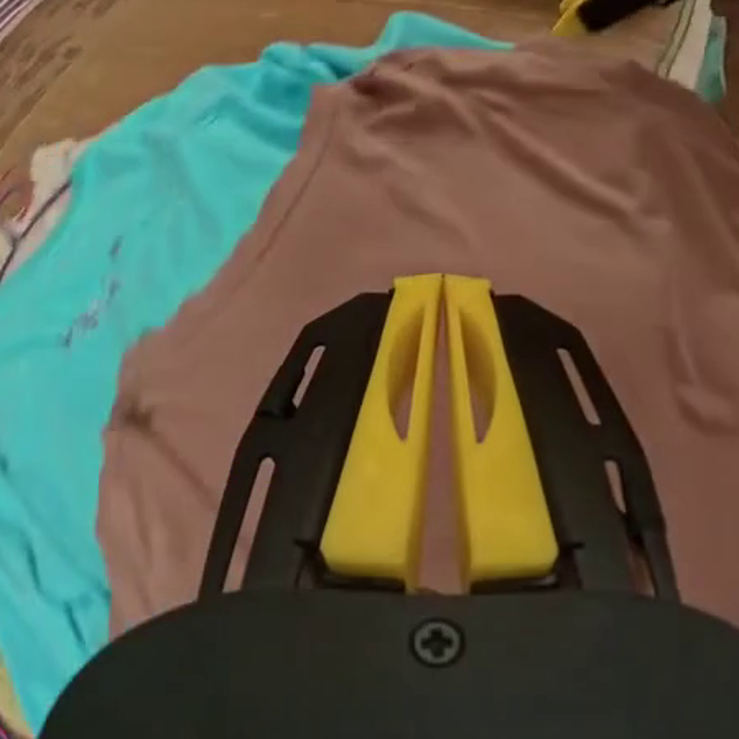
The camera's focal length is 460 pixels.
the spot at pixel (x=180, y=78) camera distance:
21 in
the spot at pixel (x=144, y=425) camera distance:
12 in
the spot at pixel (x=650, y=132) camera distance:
10 in
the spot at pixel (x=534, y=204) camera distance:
11 in
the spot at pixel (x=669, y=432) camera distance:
8 in
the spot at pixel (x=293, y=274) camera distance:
12 in
